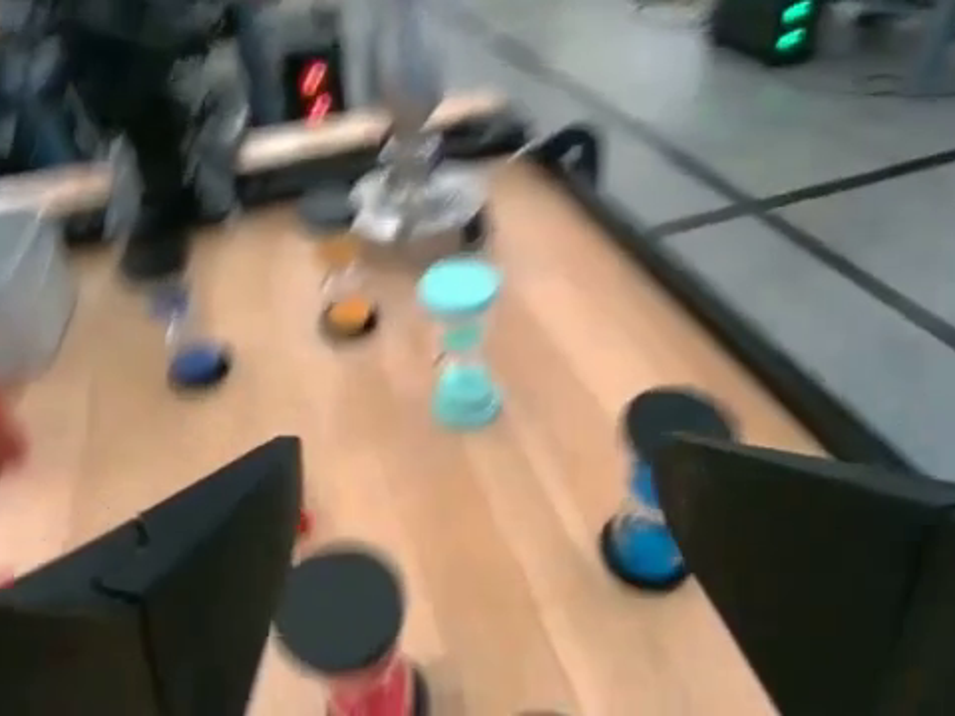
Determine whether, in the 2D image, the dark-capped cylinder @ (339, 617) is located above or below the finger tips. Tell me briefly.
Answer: The dark-capped cylinder @ (339, 617) appears below the finger tips in the 2D image.
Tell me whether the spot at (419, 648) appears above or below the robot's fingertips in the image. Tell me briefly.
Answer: The spot at (419, 648) appears below the robot's fingertips in the image.
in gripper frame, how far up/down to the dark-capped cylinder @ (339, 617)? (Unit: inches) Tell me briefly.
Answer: You'd move 4.1 inches down.
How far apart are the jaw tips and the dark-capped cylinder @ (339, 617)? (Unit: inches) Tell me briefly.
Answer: The gap is 5.3 inches.
